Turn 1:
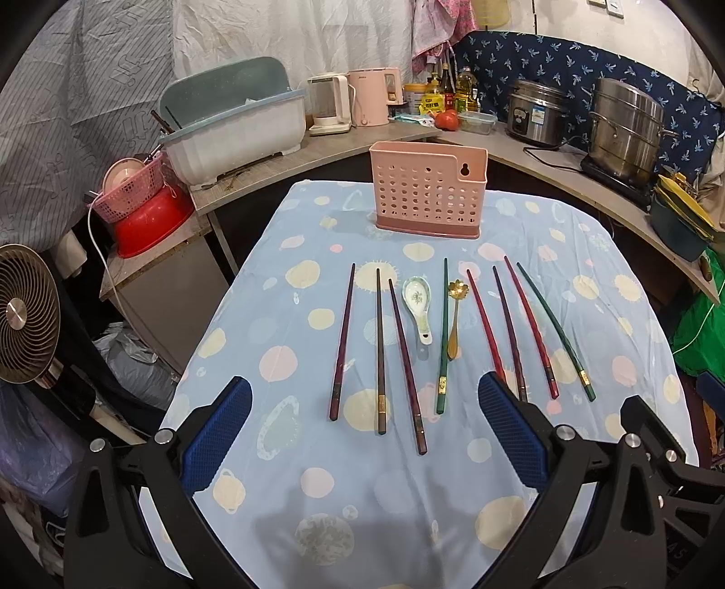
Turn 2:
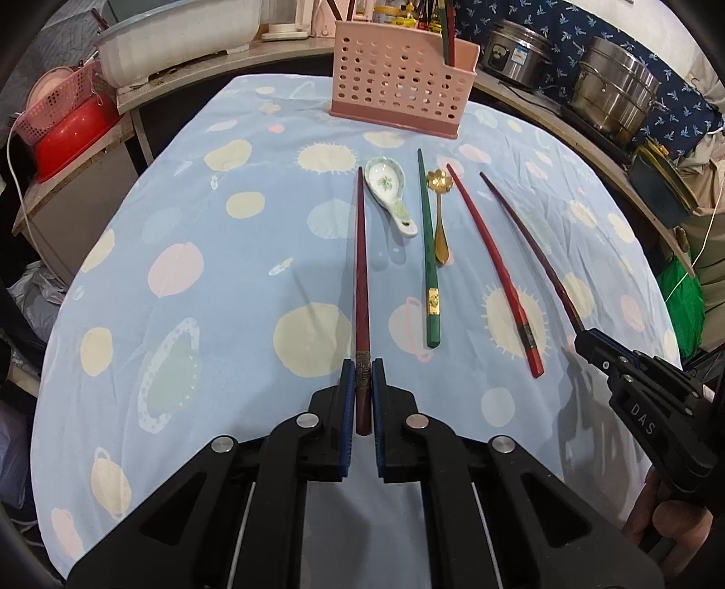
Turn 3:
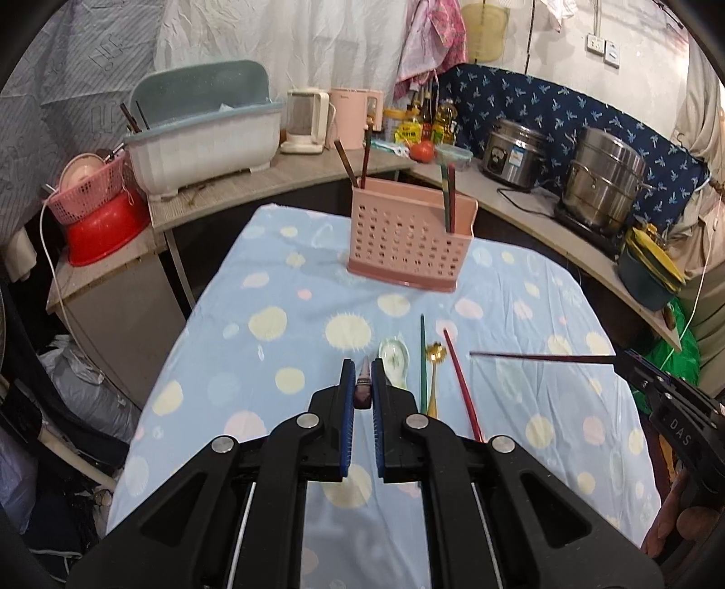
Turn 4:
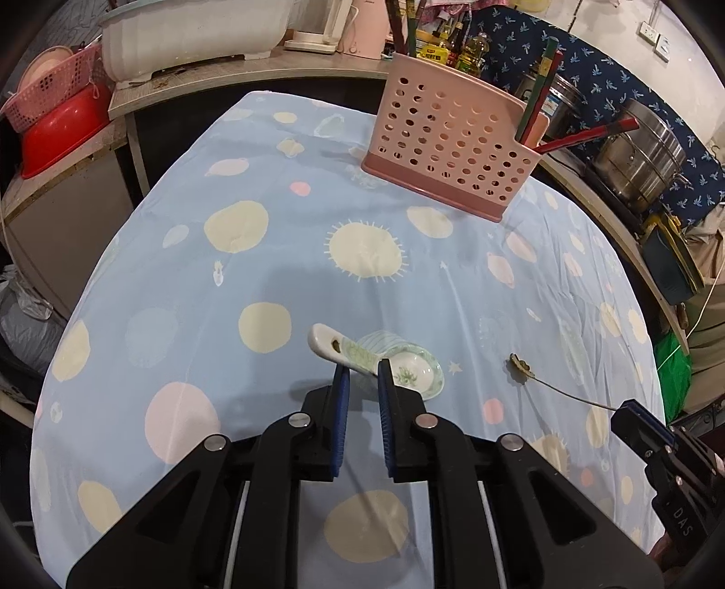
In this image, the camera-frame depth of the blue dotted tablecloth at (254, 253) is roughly 19.4 cm.
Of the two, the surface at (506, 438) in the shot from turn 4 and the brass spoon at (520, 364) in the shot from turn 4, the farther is the brass spoon at (520, 364) in the shot from turn 4.
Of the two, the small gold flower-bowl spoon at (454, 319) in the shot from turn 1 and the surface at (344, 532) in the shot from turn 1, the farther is the small gold flower-bowl spoon at (454, 319) in the shot from turn 1.
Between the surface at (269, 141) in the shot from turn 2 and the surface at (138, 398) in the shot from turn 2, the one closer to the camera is the surface at (138, 398) in the shot from turn 2.
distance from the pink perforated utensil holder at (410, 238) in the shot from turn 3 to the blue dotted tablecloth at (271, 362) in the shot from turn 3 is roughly 25.8 cm
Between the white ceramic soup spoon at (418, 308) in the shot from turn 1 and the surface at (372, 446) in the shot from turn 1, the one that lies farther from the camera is the white ceramic soup spoon at (418, 308) in the shot from turn 1.
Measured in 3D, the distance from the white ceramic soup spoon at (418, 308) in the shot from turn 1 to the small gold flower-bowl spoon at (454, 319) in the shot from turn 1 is 4.8 cm.
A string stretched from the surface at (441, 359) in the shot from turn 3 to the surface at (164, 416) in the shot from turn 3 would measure 34.4 cm.
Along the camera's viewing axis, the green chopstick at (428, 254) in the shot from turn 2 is 20.4 cm out.
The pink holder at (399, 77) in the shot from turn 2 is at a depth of 27.6 cm.
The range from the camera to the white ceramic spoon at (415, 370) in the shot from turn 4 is 17.4 cm.
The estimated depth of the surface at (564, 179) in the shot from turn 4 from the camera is 50.9 cm.
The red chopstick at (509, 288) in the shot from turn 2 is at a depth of 19.6 cm.
